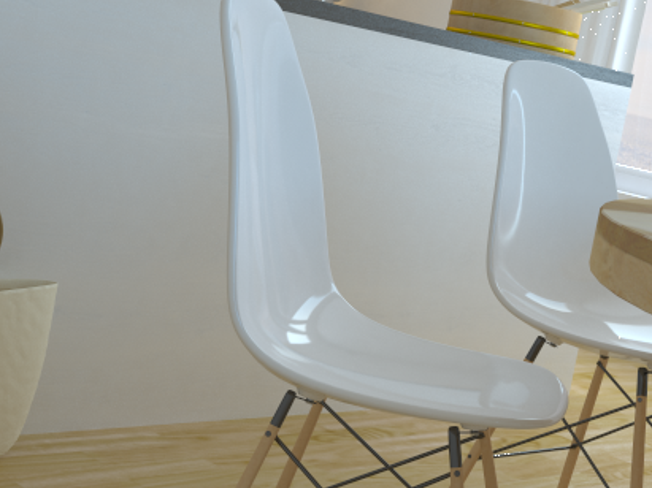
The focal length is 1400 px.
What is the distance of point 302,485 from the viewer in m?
2.80

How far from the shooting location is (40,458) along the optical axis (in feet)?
8.73

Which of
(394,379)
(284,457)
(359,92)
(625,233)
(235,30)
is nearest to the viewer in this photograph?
(625,233)

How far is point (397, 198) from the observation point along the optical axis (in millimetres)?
3394

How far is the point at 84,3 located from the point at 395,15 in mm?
3502

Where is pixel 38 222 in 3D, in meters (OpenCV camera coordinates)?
(-0.54, -0.04, 2.69)

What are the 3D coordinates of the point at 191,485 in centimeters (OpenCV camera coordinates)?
(-25, 45, 268)

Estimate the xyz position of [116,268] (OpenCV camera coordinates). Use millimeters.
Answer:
(-419, 47, 2844)

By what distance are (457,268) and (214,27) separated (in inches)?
42.0

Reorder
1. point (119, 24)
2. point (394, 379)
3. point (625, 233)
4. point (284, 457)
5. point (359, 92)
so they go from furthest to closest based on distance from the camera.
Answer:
point (359, 92), point (284, 457), point (119, 24), point (394, 379), point (625, 233)

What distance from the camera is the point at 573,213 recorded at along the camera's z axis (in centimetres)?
260

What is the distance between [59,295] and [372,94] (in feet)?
2.98

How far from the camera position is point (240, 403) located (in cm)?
318

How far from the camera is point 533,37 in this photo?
12.5ft

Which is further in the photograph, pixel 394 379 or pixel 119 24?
pixel 119 24

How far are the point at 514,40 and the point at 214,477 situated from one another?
1.64m

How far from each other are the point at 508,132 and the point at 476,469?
1.01 metres

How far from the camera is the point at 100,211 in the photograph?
2782 millimetres

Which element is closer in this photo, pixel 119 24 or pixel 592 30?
pixel 119 24

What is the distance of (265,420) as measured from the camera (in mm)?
3219

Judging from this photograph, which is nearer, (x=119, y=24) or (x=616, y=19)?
(x=119, y=24)

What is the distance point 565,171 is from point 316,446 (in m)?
0.89

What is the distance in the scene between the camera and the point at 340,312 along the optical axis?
198 centimetres
